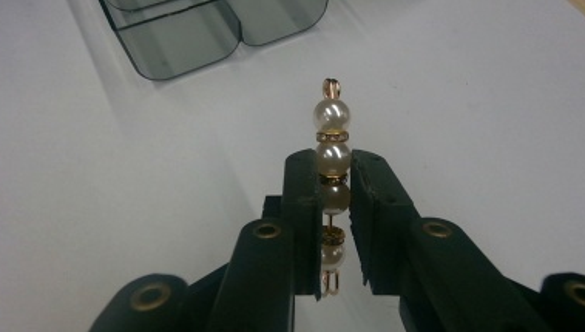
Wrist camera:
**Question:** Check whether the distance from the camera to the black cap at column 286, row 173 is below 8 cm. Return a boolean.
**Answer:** Not in view

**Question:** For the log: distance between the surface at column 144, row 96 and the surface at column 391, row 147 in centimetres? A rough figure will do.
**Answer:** 14 cm

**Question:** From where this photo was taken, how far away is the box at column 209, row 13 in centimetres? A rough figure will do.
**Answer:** 17 cm

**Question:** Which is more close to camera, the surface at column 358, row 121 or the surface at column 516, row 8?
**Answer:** The surface at column 358, row 121

